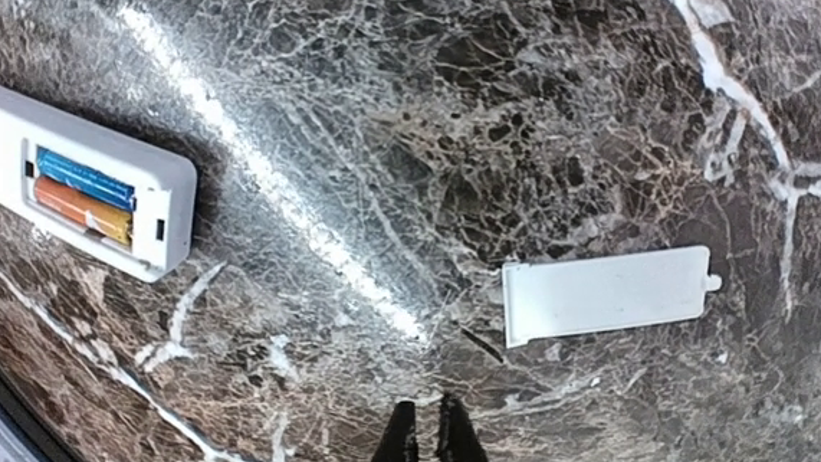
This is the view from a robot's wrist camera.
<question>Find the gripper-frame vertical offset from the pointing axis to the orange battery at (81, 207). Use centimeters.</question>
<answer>The TCP, moving up or down in the gripper's frame to center on the orange battery at (81, 207), needs to go 2.3 centimeters up.</answer>
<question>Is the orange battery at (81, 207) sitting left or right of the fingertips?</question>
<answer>In this image, the orange battery at (81, 207) sits on the gripper's left.</answer>
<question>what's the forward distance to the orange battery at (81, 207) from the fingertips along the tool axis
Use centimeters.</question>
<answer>The gripper's remaining advance to be level with the orange battery at (81, 207) is 4.5 centimeters.</answer>
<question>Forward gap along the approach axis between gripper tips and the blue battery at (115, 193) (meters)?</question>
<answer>Moving straight along its axis, the tool tip reaches the level of the blue battery at (115, 193) after 0.045 meters.</answer>
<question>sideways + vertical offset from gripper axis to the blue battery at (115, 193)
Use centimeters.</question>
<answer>Aligning the claw with the blue battery at (115, 193) in the gripper's own frame takes 9.0 centimeters left and 2.8 centimeters up.</answer>
